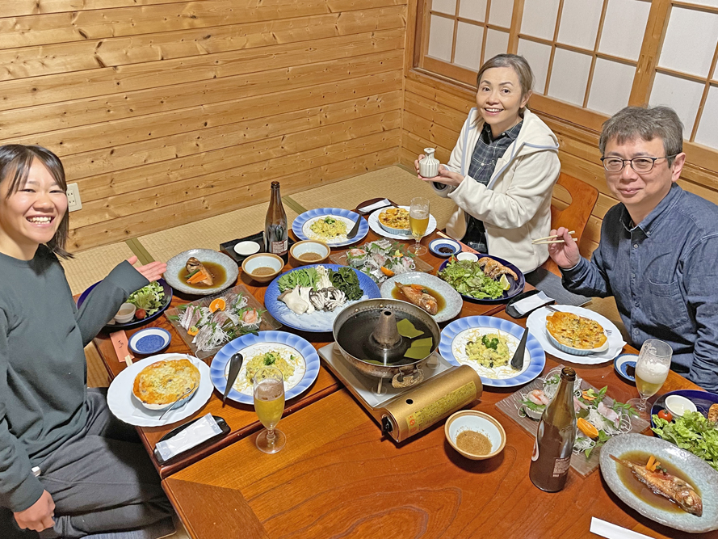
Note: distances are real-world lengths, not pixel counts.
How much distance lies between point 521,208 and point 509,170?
20 centimetres

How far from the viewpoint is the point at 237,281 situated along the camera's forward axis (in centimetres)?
210

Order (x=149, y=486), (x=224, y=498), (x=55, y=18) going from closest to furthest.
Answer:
(x=224, y=498), (x=149, y=486), (x=55, y=18)

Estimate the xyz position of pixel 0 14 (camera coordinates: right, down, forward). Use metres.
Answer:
(-1.86, -1.32, 2.98)

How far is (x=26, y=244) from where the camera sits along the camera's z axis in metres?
1.62

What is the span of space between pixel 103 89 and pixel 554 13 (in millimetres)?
2837

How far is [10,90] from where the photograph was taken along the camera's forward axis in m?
3.15

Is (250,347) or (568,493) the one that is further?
(250,347)

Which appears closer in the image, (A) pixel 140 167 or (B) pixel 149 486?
(B) pixel 149 486

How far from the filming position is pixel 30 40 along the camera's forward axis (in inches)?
122

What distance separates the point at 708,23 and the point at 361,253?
2277mm

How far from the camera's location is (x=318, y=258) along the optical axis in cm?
223

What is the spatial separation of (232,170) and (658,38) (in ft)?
9.30

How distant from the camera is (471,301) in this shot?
2040mm

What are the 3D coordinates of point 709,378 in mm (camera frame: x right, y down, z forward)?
(1092, 339, 1779)

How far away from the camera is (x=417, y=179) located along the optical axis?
494 cm

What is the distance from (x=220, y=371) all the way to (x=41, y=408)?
534 millimetres

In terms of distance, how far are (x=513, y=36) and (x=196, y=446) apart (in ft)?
11.6

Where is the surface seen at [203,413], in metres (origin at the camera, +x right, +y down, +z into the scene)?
(-0.42, 0.39, 1.56)

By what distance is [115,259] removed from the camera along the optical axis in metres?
3.69

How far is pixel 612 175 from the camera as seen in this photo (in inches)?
73.3

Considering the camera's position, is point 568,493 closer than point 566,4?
Yes

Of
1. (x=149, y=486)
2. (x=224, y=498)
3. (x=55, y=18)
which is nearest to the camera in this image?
(x=224, y=498)
